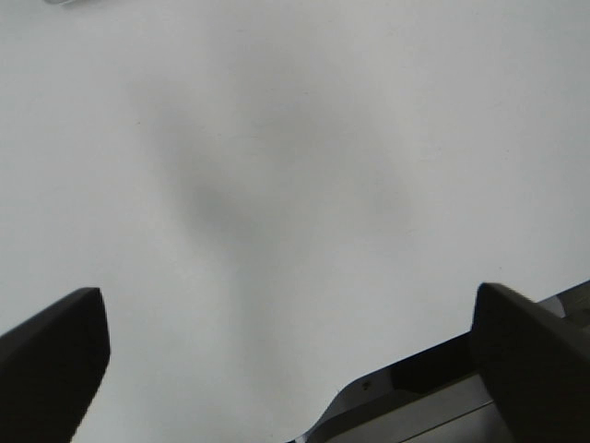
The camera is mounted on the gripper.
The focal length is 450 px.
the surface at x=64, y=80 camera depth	0.319 metres
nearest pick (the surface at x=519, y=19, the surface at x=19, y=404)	the surface at x=19, y=404
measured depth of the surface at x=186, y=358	0.335 metres
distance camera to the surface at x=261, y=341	0.339 metres
